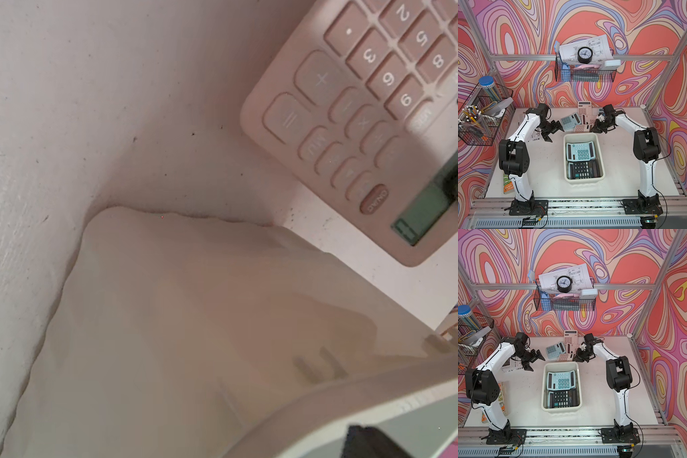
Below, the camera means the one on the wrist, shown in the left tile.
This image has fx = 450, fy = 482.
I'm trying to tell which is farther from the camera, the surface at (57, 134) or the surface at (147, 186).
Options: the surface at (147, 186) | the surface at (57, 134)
the surface at (147, 186)
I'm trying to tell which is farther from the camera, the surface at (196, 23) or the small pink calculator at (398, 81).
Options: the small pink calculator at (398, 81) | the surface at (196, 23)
the small pink calculator at (398, 81)
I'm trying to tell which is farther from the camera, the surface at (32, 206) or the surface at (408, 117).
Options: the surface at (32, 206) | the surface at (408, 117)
the surface at (408, 117)
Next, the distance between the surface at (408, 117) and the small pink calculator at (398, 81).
0.8 inches
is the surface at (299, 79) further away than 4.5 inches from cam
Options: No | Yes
Yes
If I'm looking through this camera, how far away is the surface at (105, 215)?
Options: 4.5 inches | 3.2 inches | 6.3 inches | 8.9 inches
8.9 inches
